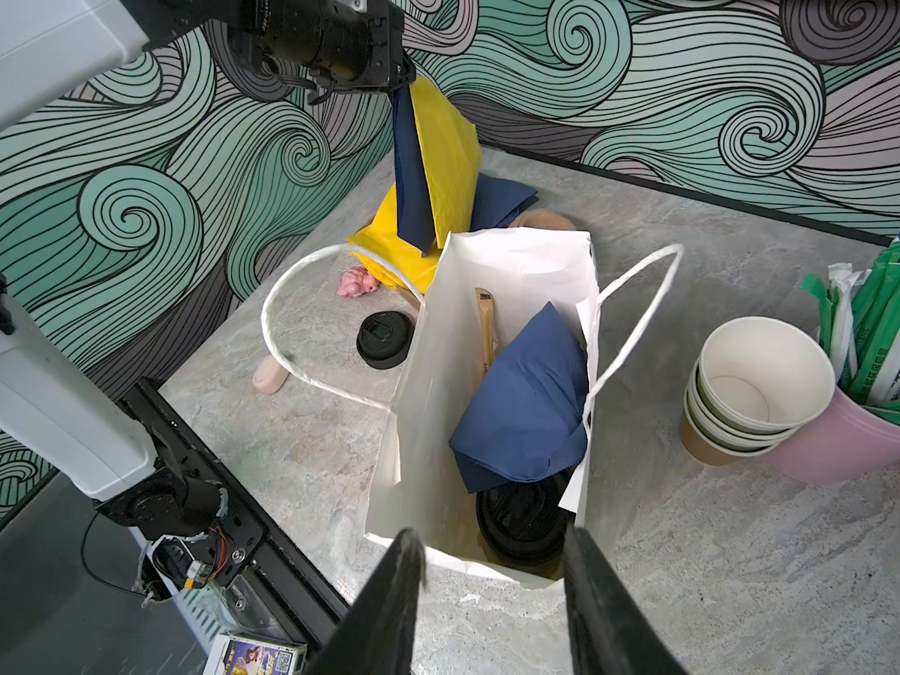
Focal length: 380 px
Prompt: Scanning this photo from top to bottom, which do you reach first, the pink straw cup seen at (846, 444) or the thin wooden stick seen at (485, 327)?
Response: The thin wooden stick.

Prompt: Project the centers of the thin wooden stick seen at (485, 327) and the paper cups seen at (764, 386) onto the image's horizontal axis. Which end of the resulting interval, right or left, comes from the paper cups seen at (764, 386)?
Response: Right.

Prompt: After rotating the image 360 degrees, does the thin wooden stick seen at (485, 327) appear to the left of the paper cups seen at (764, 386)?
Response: Yes.

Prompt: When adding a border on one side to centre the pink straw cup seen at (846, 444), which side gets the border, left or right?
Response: Right.

